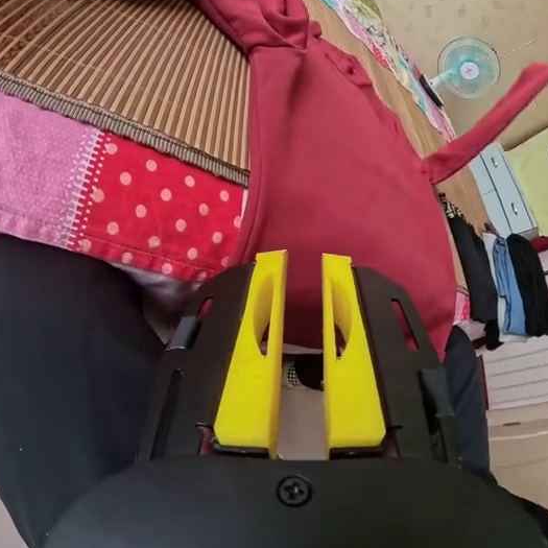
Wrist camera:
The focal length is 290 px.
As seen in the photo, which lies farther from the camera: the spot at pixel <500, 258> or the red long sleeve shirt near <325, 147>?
The spot at pixel <500, 258>.
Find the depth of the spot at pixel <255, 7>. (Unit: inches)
11.8 inches.
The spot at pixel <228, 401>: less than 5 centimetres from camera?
No.
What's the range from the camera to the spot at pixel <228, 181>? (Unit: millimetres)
250 millimetres.
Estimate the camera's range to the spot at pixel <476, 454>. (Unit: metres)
0.400 metres.
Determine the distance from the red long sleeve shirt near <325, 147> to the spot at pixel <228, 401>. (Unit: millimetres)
350 millimetres.
